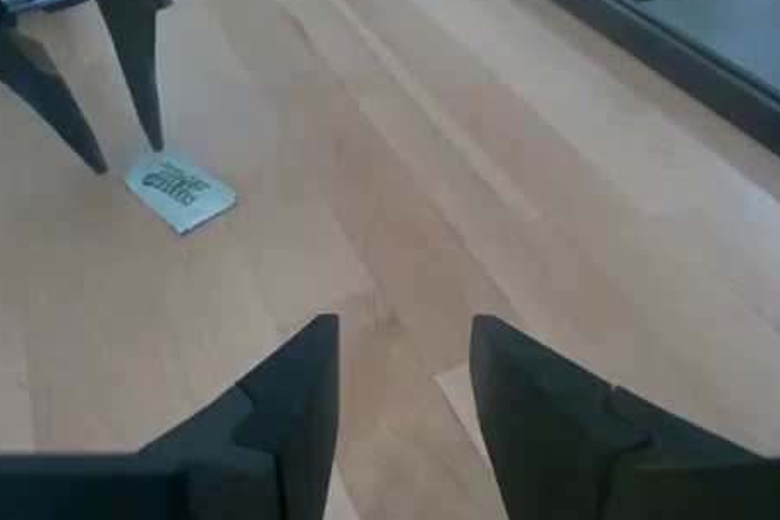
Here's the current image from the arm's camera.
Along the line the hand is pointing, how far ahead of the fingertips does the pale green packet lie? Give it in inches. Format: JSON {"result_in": 6.9}
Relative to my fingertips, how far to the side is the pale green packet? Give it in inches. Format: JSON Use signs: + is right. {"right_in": -3.9}
